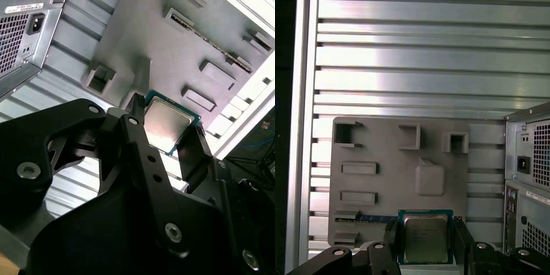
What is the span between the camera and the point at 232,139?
0.41 meters

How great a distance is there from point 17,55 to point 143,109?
0.23 metres

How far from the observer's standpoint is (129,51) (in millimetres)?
326

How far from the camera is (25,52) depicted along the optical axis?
0.30m

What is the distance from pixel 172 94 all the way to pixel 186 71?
0.136 feet

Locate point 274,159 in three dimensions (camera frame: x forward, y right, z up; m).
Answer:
(1.313, 0.824, -0.133)

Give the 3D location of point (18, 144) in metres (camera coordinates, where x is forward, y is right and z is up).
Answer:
(0.074, -0.038, -0.002)

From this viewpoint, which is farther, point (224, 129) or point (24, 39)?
point (224, 129)

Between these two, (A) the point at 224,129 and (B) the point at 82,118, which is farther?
(A) the point at 224,129

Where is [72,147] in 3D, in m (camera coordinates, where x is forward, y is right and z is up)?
(0.106, -0.030, -0.005)

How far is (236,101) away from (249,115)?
0.125ft

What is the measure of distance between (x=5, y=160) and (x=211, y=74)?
314 mm

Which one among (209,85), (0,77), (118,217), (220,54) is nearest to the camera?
(118,217)

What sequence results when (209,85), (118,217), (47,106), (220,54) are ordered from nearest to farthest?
(118,217) → (220,54) → (209,85) → (47,106)

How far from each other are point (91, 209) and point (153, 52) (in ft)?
0.97

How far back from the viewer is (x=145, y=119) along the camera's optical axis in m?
0.14

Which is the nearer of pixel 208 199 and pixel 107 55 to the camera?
pixel 208 199

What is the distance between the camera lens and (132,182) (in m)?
0.08

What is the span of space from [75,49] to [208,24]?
7.56 inches

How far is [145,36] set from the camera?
31.3 centimetres

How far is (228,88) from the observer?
1.107ft

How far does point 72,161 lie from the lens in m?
0.11

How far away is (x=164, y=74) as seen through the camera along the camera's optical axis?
340 millimetres
